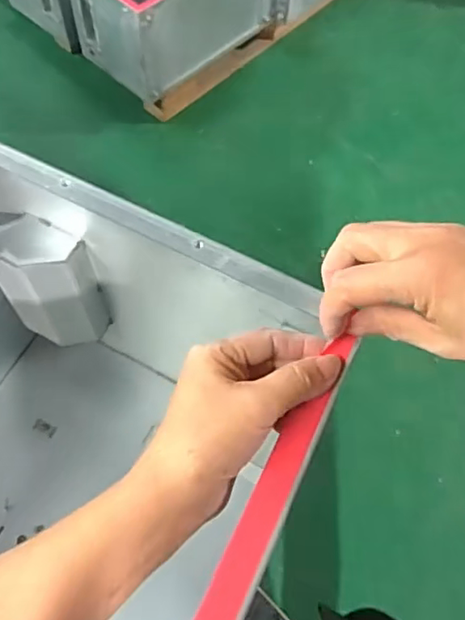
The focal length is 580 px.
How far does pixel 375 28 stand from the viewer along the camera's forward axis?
200.0 centimetres

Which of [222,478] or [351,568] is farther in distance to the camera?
[351,568]

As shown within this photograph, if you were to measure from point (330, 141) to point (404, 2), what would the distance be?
80.4cm

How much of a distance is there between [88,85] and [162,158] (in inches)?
17.44

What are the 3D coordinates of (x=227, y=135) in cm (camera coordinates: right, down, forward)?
(-1.4, -52.5, 168.9)

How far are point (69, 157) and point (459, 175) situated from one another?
1.168m

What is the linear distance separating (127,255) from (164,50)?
1.266 metres

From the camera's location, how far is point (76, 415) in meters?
0.611

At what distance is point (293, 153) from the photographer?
1.680 m

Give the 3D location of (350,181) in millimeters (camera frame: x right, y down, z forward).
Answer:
(345, -380, 1669)

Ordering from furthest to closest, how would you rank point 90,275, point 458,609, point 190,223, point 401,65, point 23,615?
point 401,65, point 190,223, point 458,609, point 90,275, point 23,615

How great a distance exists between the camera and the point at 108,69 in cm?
161.5

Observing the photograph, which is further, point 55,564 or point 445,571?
point 445,571

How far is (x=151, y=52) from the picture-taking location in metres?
1.481

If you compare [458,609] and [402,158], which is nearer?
[458,609]

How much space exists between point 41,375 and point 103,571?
0.389m

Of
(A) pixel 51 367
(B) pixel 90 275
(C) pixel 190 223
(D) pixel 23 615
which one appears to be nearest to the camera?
(D) pixel 23 615

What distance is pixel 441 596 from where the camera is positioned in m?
1.210

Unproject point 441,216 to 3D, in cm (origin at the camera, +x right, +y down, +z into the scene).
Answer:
(61.7, -28.2, 169.8)

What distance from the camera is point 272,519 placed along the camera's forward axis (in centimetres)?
27.6

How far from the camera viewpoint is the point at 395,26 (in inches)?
78.99

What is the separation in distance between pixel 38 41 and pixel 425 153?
4.443 ft

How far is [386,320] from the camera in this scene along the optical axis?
0.949 feet
